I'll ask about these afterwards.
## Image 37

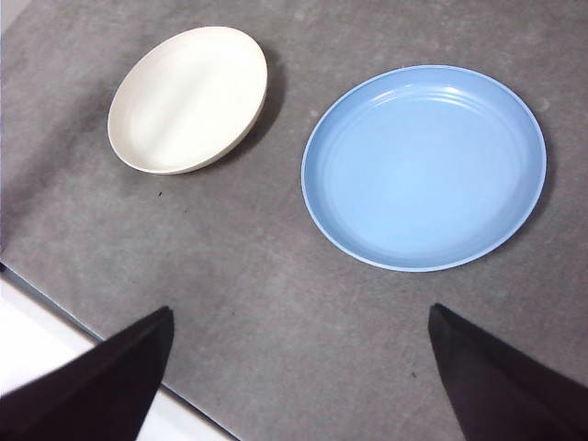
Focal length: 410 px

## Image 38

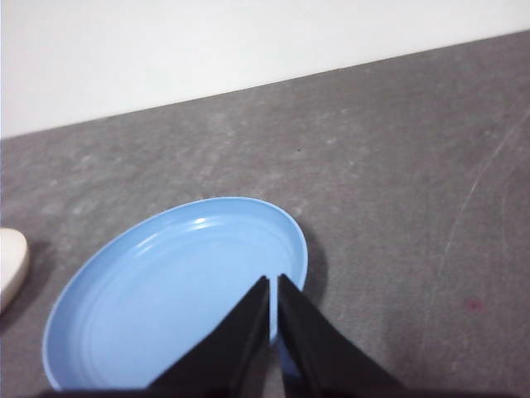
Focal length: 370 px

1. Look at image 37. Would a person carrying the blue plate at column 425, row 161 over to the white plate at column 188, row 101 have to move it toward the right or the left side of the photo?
left
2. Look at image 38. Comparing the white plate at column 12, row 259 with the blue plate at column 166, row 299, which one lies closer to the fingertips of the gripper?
the blue plate
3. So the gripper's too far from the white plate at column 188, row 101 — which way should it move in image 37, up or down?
up
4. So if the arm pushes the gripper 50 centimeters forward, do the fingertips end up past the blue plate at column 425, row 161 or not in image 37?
yes
